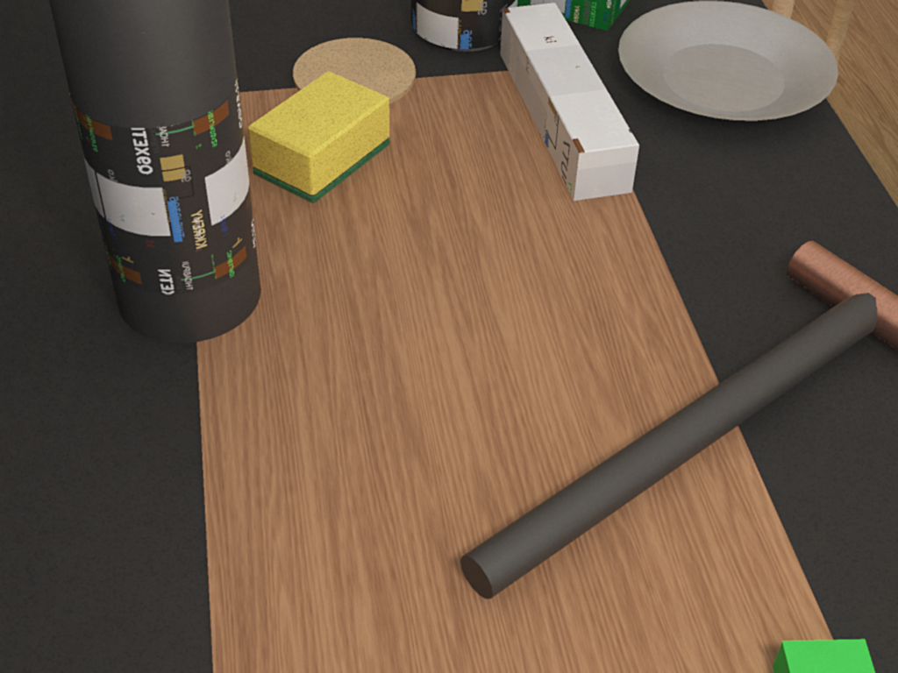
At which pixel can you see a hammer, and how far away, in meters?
(694,421), 0.685 meters

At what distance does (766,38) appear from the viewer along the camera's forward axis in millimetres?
991

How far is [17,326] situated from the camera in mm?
763

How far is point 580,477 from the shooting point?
0.66 meters

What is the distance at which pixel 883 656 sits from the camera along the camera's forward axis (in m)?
0.61

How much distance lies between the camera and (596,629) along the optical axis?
621 mm

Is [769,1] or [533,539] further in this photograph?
[769,1]

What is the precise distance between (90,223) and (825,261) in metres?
0.47

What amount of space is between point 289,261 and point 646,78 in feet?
1.04

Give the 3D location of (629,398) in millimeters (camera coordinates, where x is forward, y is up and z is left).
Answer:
(731, -36, -104)

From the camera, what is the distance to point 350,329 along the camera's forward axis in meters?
0.77

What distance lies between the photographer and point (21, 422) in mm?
709

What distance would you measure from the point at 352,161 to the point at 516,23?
0.18m

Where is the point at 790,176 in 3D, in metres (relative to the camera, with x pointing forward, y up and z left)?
(0.884, 0.111, -0.238)

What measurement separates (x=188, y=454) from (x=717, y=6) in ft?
1.88

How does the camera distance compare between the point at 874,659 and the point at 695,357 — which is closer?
the point at 874,659

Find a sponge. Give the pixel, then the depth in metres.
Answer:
[319, 136], 0.836 metres

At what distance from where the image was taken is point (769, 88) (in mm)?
954

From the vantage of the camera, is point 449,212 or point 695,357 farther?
point 449,212
